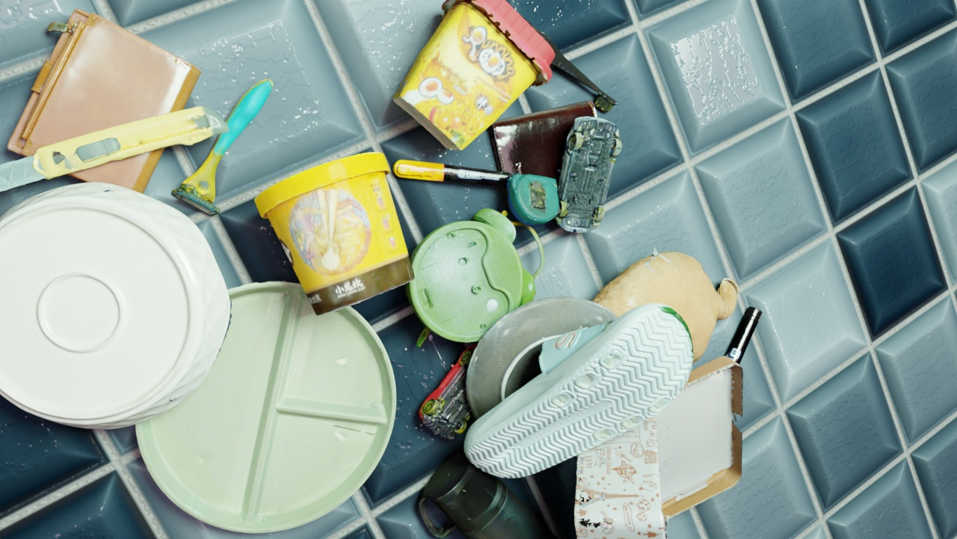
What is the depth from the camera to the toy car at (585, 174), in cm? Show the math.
Opposite edges: (601, 118), (569, 231)
Physical span across the line of sight ≈ 12.3 cm
Apparent span = √((601 − 569)² + (231 − 118)²) = 117 px
Focal length ≈ 690 px
Depth = focal length × physical span / apparent span = 690 × 12.3 / 117 = 72.5 cm
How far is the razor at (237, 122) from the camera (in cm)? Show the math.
Opposite edges: (272, 82), (184, 202)
Physical span across the line of sight ≈ 13.3 cm
Apparent span = √((272 − 184)² + (202 − 82)²) = 149 px
Depth = focal length × physical span / apparent span = 690 × 13.3 / 149 = 61.6 cm
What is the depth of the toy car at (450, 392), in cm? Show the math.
Opposite edges: (476, 344), (418, 417)
Physical span across the line of sight ≈ 9.4 cm
Apparent span = √((476 − 418)² + (417 − 344)²) = 93 px
Depth = focal length × physical span / apparent span = 690 × 9.4 / 93 = 69.7 cm
